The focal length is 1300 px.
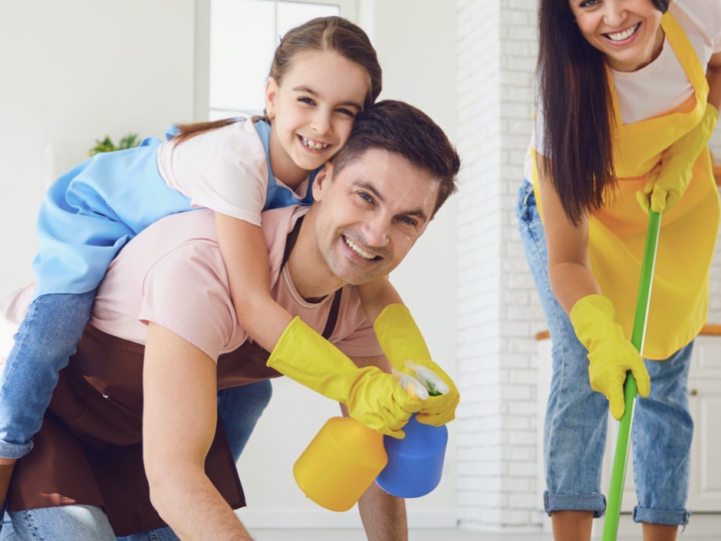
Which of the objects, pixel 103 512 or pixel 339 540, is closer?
pixel 103 512

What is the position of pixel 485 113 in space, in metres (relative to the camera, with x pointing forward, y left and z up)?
(5.57, -0.53, 0.67)

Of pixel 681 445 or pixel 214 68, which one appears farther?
pixel 214 68

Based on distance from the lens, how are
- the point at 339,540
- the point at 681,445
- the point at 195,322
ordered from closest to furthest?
1. the point at 195,322
2. the point at 681,445
3. the point at 339,540

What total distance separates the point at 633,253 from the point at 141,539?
1004 mm

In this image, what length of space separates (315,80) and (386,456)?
0.58 metres

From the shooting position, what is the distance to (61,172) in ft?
17.9

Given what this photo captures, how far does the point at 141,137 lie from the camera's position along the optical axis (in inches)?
215

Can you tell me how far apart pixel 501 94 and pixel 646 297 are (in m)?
3.48

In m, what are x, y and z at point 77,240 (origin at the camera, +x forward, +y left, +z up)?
(2.06, 0.45, 0.05)

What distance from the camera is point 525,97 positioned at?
547 centimetres

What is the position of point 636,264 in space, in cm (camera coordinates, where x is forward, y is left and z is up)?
(235, -49, 1)

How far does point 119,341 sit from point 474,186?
12.5ft

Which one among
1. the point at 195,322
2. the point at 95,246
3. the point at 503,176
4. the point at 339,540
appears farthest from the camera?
the point at 503,176

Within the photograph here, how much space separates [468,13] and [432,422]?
4338 millimetres

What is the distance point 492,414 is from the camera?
539 centimetres

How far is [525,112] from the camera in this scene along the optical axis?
5468mm

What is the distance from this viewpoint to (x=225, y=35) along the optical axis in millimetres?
5835

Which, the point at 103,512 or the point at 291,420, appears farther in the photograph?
the point at 291,420

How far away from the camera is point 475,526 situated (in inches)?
217

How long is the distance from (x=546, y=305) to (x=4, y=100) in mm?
3570

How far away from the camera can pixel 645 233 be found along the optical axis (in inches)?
93.8

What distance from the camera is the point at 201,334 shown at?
1.64 meters
